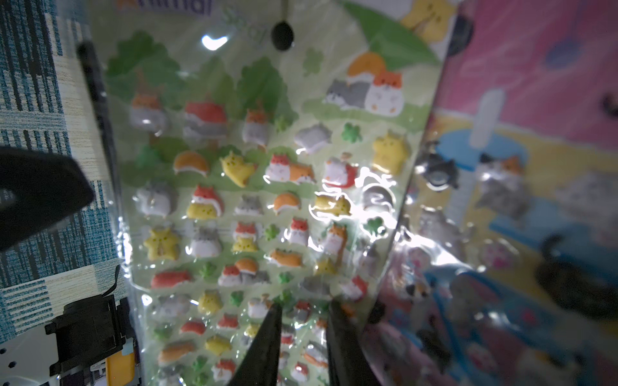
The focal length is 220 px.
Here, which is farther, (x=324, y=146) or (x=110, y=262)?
(x=110, y=262)

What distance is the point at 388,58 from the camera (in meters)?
0.060

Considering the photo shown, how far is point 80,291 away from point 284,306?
31.04 inches

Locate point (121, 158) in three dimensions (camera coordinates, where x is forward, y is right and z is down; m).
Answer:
(0.073, -0.062, -0.010)

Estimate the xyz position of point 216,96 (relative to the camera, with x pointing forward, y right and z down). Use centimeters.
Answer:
(7.0, -2.8, -2.8)

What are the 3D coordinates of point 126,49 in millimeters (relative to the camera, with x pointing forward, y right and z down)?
(62, -51, -38)

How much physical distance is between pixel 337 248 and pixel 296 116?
0.047m

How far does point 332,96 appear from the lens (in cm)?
6.8

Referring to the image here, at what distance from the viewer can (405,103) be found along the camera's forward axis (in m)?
0.062

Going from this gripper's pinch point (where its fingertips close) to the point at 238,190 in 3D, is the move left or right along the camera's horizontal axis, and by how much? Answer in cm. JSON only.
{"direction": "left", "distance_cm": 2.6}

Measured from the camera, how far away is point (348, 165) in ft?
0.239

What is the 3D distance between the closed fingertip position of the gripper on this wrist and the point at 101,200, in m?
0.709

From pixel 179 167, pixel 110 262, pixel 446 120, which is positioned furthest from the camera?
pixel 110 262

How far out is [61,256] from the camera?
537 mm

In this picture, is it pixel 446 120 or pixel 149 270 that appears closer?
pixel 446 120

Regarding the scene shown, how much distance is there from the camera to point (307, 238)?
0.279ft

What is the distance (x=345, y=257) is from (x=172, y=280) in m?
0.070

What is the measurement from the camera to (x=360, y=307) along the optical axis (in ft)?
0.273

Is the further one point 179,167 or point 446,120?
point 179,167

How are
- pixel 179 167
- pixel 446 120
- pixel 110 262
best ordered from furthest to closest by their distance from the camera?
pixel 110 262, pixel 179 167, pixel 446 120

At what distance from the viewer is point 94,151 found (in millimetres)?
534

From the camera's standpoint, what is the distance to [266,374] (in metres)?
0.061

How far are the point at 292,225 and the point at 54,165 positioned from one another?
7.7 centimetres

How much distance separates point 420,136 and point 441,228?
0.025 meters

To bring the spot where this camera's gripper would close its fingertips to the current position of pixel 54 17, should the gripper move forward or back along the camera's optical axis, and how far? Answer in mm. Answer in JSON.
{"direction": "forward", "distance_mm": 354}

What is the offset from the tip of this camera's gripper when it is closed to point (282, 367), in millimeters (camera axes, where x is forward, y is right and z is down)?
(10, -12, 29)

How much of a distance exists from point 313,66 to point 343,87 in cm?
1.1
